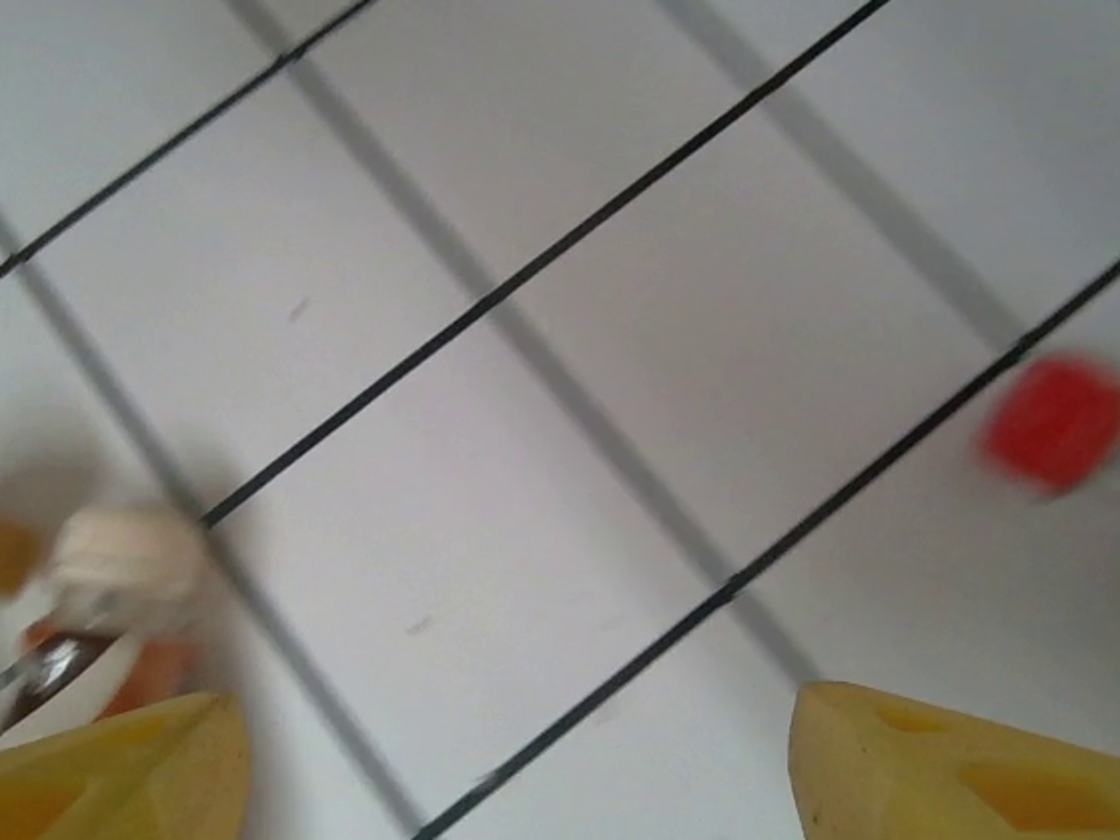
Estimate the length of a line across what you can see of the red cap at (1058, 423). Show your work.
True span ≈ 2.6 cm
Opposite edges: (1008, 388), (1108, 458)
Span in the image = √((1108 − 1008)² + (458 − 388)²) = 122 px
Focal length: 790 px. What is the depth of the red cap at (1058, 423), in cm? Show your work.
Distance = focal length × true span / span in the image = 790 × 2.6 / 122 = 16.8 cm
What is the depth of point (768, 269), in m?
0.22
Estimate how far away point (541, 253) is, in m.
0.22
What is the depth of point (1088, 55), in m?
0.22
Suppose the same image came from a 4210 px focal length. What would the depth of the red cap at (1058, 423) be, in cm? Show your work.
Distance = focal length × true span / span in the image = 4210 × 2.6 / 122 = 89.7 cm
